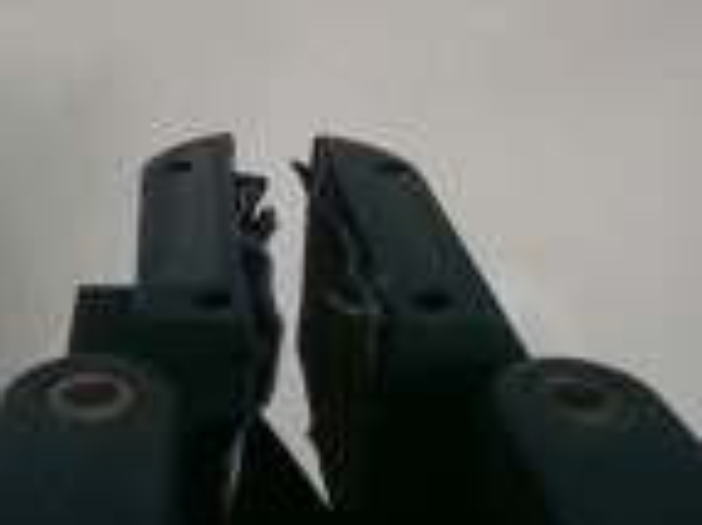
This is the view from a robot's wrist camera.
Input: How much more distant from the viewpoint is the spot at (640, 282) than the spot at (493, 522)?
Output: Around 128 millimetres deeper.
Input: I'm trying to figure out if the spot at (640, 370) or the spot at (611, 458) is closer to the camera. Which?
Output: The nearer one is the spot at (611, 458).
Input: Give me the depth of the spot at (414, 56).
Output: I'd estimate 189 millimetres.
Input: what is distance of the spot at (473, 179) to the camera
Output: Maybe 190 millimetres.
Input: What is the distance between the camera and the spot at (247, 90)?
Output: The spot at (247, 90) sits about 173 millimetres away.
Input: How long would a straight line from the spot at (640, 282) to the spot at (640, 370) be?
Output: roughly 16 millimetres
